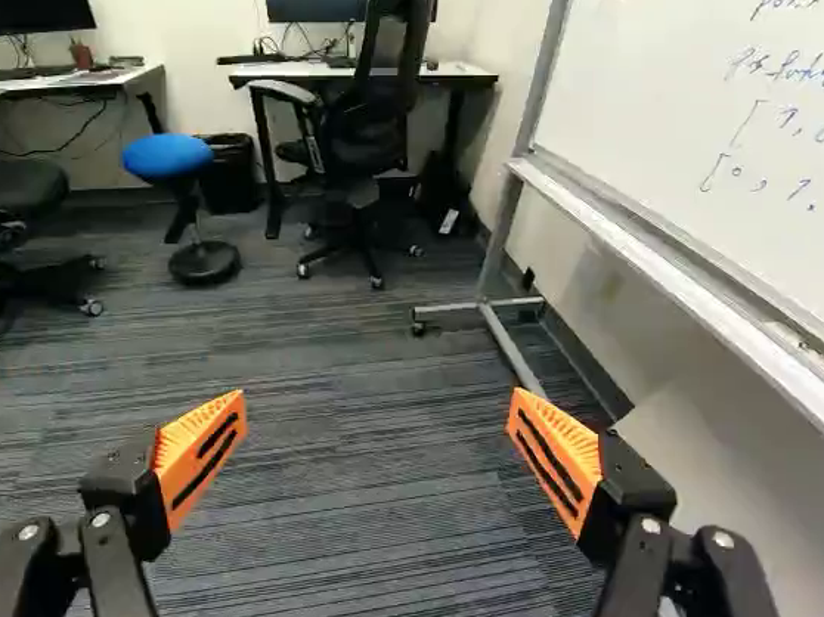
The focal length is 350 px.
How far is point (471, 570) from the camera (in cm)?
82.4
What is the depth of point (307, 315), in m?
1.506
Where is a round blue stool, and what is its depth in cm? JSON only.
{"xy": [167, 157], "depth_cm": 126.3}
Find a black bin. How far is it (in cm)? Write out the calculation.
Position in the image: (234, 174)
Opposite edges: (225, 133), (232, 212)
Size in the image = √((232 − 225)² + (212 − 133)²) = 79 px
Actual size ≈ 45.5 cm
Depth = focal length × actual size / size in the image = 350 × 45.5 / 79 = 201.6 cm
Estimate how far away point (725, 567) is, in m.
0.089
